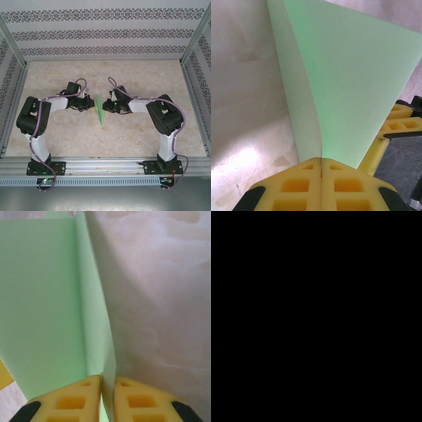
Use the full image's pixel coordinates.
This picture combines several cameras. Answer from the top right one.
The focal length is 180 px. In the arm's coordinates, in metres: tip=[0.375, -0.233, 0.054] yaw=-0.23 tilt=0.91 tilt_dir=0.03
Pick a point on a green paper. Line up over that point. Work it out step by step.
Green paper: pixel (360, 80)
Going straight down, the gripper lands at: (276, 145)
Gap right in the image: about 0.026 m
Gap up in the image: about 0.043 m
Image right, in the arm's axes = (cos(yaw), sin(yaw)) = (cos(-0.23), sin(-0.23)) = (0.974, -0.228)
Image up, in the arm's axes = (-sin(yaw), cos(yaw)) = (0.228, 0.974)
Move = gap right * image right + gap up * image up = 0.026 * (0.974, -0.228) + 0.043 * (0.228, 0.974) = (0.035, 0.036) m
New position = tip + move = (0.375, -0.233) + (0.035, 0.036) = (0.410, -0.197) m
Length of the move = sqrt(0.035^2 + 0.036^2) = 0.050 m
Lined up before moving (within 0.02 m)? 0.050 >= 0.02, so no
